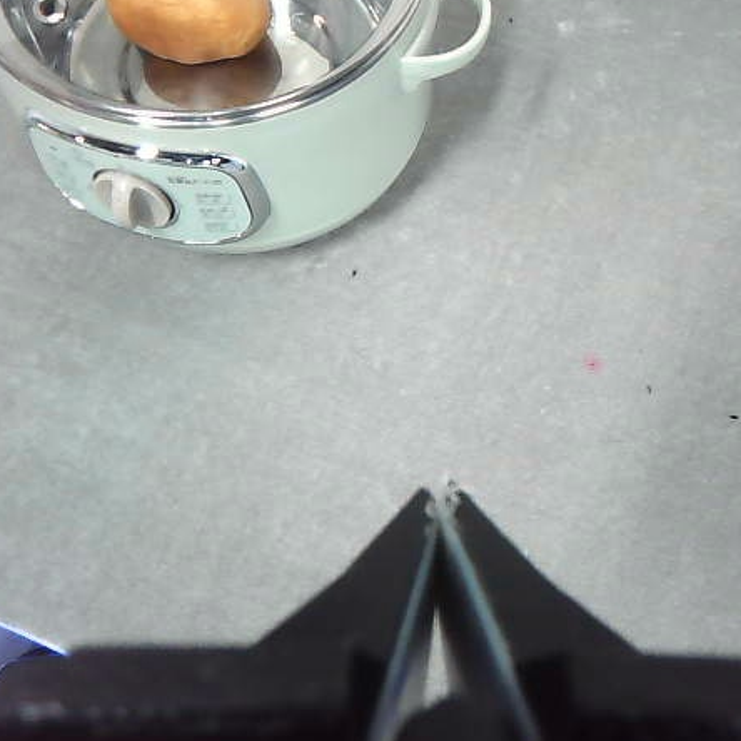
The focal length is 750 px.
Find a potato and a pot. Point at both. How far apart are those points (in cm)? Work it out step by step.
Potato: pixel (194, 12), depth ≈ 40.6 cm
Pot: pixel (257, 152), depth ≈ 36.9 cm
Gap in the image plane ≈ 9.5 cm
Depth gap = 40.6 - 36.9 = 3.7 cm
Straight-line distance = √(gap in the image plane² + depth gap²) = √(9.5² + 3.7²) = 10.2 cm
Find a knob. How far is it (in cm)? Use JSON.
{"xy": [136, 202], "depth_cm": 37.9}
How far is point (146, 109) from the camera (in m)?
0.347
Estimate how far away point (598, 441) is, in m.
0.449
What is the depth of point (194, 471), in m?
0.425
